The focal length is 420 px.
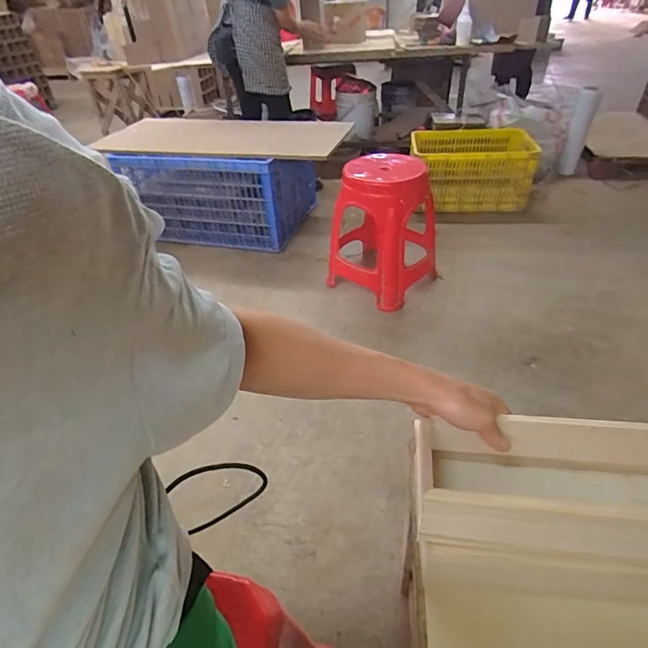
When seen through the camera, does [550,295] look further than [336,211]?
Yes

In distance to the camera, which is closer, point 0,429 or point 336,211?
point 0,429

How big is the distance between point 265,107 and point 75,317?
2.77 meters

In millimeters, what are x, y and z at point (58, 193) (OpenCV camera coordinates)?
(-87, -43, 139)

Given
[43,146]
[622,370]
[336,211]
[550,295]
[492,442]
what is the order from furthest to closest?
[550,295]
[336,211]
[622,370]
[492,442]
[43,146]

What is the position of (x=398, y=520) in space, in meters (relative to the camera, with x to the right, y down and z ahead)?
(0.181, 0.476, 1.025)

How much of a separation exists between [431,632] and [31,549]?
461 mm

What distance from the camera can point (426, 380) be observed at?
0.41m

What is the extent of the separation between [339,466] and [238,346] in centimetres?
91.2

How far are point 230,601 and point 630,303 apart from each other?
1959 mm

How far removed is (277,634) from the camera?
444mm

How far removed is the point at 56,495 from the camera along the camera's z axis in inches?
6.63

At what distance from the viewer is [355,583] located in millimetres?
915

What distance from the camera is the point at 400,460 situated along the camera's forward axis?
1.15 metres

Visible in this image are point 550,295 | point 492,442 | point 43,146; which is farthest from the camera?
point 550,295

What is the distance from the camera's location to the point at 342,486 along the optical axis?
1102 mm

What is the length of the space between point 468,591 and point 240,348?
1.327 feet

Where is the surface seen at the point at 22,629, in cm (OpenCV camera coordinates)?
(-11.8, 12.0, 16.6)

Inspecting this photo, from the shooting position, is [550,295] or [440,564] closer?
[440,564]

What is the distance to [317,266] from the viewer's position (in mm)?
2080

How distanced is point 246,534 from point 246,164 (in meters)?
1.54

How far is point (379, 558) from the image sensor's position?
37.60 inches

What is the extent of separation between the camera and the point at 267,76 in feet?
7.87
